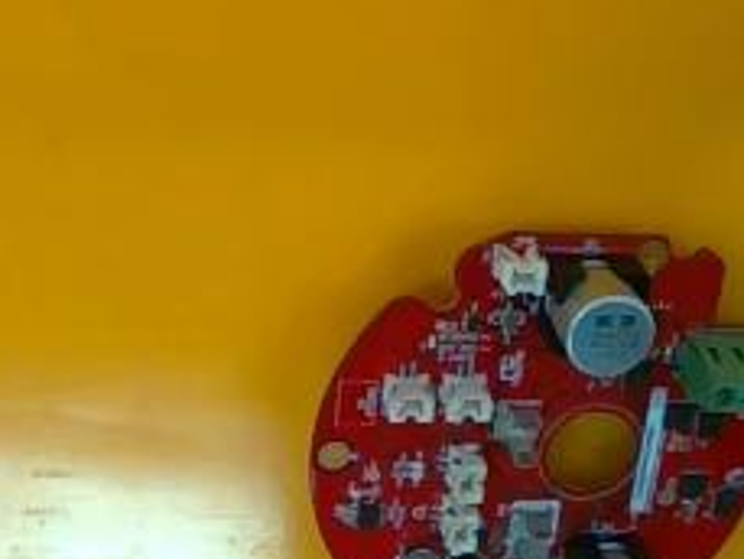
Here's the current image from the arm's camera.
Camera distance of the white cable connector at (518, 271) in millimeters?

223 millimeters.

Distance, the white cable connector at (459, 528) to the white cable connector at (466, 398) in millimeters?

29 millimeters.

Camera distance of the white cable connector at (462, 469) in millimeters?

233 millimeters.

